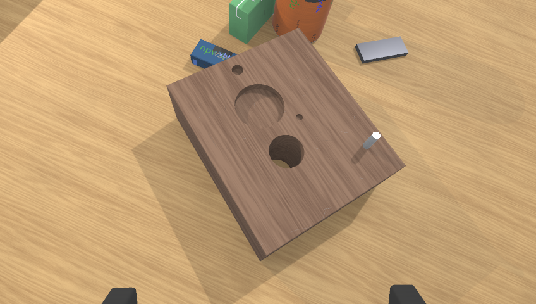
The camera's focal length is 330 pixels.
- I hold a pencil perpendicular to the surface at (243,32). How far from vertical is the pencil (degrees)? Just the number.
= 90
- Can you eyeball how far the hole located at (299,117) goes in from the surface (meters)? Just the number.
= 0.003
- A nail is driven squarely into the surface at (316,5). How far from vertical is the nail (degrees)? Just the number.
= 90
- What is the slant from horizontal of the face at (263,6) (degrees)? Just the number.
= 90
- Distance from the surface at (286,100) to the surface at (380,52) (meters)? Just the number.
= 0.184
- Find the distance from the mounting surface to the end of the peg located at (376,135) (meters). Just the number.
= 0.023
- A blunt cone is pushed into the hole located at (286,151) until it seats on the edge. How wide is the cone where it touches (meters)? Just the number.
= 0.032
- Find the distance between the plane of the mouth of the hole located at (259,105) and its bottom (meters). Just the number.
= 0.008
